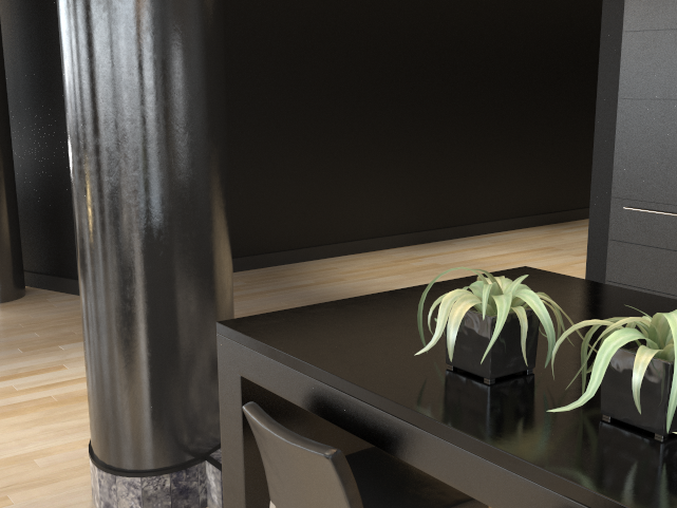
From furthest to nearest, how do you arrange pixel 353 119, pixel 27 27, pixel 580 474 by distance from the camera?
pixel 353 119 → pixel 27 27 → pixel 580 474

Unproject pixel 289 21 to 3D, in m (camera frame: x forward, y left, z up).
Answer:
(8.06, 0.42, 1.97)

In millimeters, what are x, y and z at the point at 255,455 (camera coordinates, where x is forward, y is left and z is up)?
(2495, 226, -548)

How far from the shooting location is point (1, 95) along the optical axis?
691 cm

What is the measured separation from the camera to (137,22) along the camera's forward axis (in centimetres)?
323

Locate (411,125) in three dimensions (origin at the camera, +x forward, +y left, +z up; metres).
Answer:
(9.01, -0.68, 1.22)

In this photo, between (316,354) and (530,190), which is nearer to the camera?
(316,354)

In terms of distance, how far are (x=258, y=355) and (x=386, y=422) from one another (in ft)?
1.69

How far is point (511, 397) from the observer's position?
192cm

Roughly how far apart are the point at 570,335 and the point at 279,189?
604 cm

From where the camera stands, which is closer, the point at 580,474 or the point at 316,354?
the point at 580,474

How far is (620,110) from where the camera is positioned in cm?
514

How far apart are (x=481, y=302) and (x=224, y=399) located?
87 centimetres

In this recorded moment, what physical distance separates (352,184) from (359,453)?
6.39m

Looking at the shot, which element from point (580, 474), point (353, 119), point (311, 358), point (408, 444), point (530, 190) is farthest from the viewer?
point (530, 190)

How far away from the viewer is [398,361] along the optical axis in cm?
216

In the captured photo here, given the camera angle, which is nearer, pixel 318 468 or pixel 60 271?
pixel 318 468

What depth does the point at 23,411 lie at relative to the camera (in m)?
4.78

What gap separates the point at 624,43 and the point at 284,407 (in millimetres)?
3389

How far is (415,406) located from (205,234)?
6.12 feet

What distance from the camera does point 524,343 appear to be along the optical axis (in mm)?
1973

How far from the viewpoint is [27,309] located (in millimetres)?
6860

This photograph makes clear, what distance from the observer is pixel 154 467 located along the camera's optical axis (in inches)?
139
